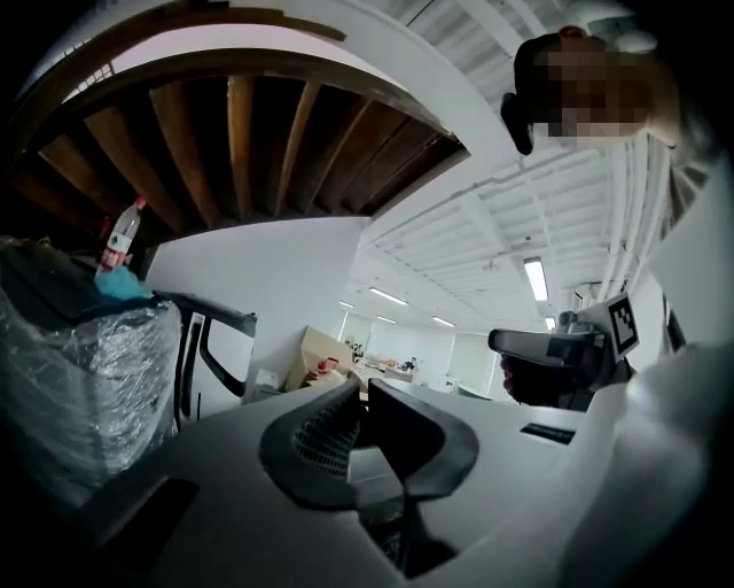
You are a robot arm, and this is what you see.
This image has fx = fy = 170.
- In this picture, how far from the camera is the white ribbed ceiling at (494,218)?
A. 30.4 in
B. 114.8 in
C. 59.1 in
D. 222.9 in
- C
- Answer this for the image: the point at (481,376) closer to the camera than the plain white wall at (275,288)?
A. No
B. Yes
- A
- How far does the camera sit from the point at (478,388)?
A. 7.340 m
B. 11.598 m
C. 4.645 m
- C
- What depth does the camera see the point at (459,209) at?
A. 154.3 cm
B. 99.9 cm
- A
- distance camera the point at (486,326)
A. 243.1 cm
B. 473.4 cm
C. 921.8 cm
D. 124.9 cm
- B
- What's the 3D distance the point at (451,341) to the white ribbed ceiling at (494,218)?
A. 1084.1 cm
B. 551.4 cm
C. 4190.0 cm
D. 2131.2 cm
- B
